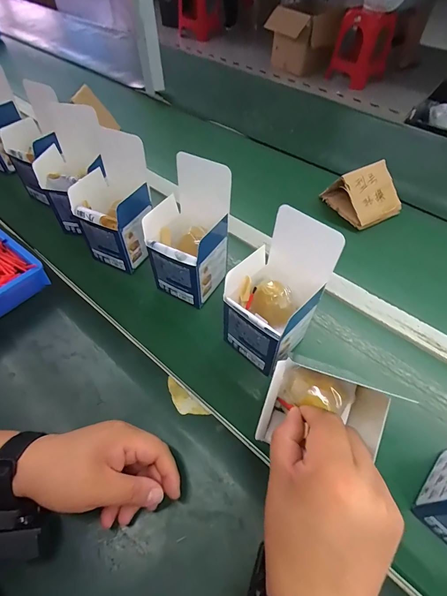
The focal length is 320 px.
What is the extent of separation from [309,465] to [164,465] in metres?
0.160

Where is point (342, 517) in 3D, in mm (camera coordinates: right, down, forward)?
(70, 129, 187)

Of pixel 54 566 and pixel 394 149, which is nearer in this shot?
pixel 54 566

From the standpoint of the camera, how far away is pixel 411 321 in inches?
18.14

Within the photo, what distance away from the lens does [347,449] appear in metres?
0.207

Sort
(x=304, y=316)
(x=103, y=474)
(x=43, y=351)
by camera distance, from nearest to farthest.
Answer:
(x=103, y=474) → (x=304, y=316) → (x=43, y=351)

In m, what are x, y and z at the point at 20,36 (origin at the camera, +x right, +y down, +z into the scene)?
(-0.614, -0.792, 0.967)

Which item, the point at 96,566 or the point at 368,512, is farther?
the point at 96,566

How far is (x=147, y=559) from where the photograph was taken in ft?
0.997

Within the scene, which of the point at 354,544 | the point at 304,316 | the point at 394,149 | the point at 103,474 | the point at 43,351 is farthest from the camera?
the point at 394,149

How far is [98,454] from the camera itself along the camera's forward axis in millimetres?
285

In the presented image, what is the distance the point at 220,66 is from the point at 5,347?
38.69 inches

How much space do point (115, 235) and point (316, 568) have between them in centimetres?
41.4

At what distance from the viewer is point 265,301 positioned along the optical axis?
0.383 meters

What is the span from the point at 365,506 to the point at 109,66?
3.736 feet

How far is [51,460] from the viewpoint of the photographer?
0.279 m

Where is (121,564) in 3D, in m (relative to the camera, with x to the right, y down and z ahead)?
(-0.096, 0.251, 0.300)

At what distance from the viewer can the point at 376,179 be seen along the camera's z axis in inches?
22.87

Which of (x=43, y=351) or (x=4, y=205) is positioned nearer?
(x=43, y=351)

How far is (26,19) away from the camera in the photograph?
3.229ft

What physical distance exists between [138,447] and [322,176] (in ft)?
2.487

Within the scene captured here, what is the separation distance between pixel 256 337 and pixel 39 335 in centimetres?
30.3

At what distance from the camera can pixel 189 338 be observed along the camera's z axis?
51.3 centimetres
